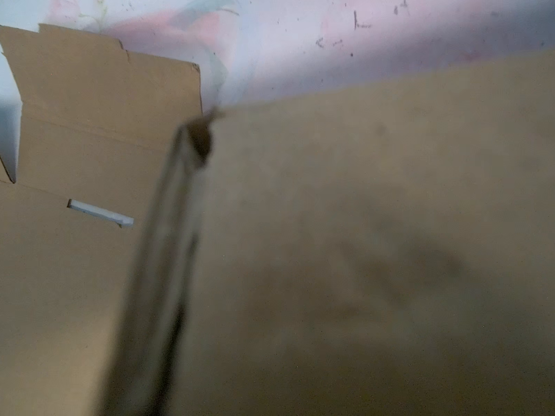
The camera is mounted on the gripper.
> Please tell me the depth of point (x=132, y=250) as seen from the camera. Measure in inches. Tell me briefly.
Roughly 6.8 inches from the viewpoint.
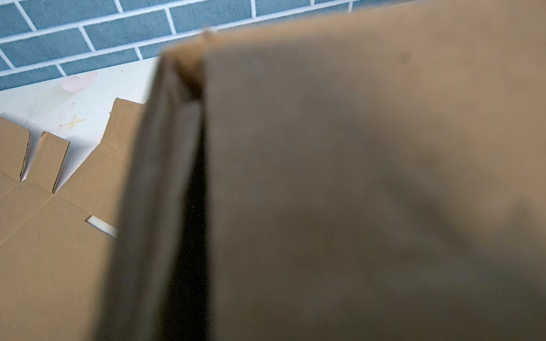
> Please tell me the depth of point (x=30, y=217) as seen from the camera. Measure in inches. Tell me briefly.
Roughly 8.6 inches from the viewpoint.
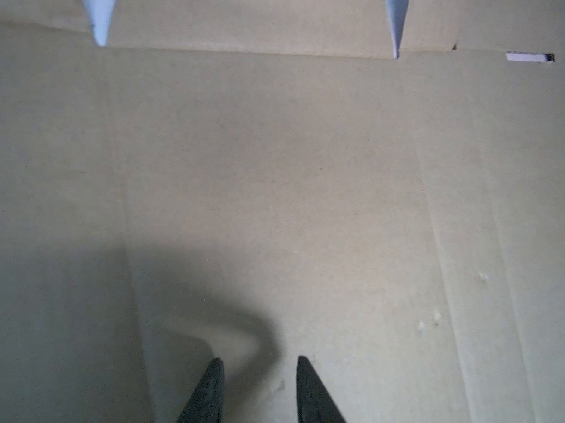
> Please tell me the depth of point (x=330, y=281) as seen from the camera. Measure in inches. Tell me briefly.
Roughly 4.9 inches from the viewpoint.
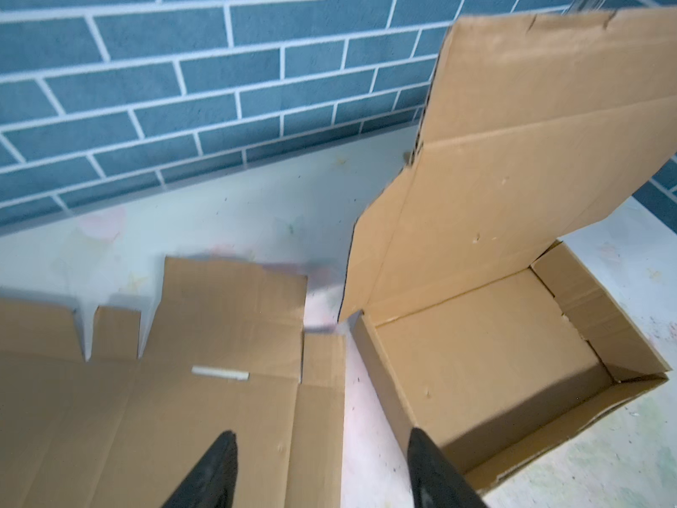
> Please tell me the depth of point (x=95, y=336) as seen from the camera. Measure in inches. Tell me briefly.
Roughly 10.3 inches from the viewpoint.
